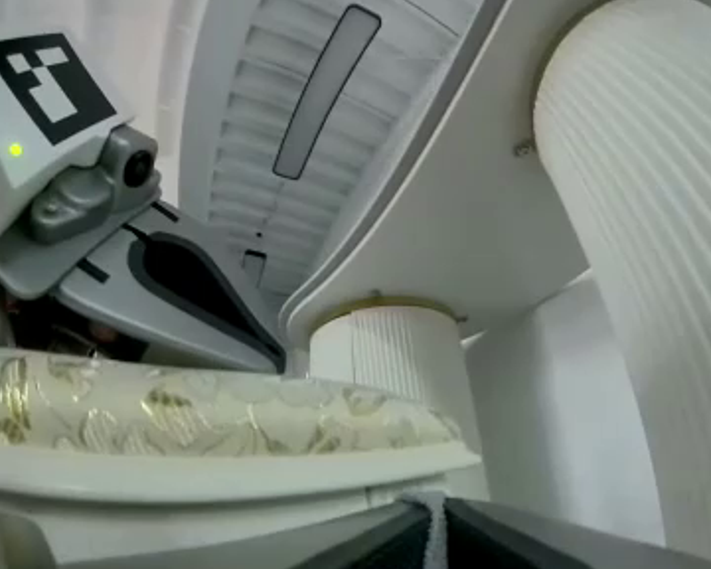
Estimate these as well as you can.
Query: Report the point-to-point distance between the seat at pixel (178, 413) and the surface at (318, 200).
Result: 300.6 cm
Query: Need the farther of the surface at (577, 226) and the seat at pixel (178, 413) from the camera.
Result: Farther: the surface at (577, 226)
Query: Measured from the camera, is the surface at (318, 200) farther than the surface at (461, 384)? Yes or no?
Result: yes
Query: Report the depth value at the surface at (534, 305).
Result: Roughly 71.4 cm.
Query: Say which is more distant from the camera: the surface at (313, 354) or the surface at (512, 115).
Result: That's the surface at (313, 354).
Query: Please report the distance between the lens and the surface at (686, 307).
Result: The camera is 10.3 cm from the surface at (686, 307).
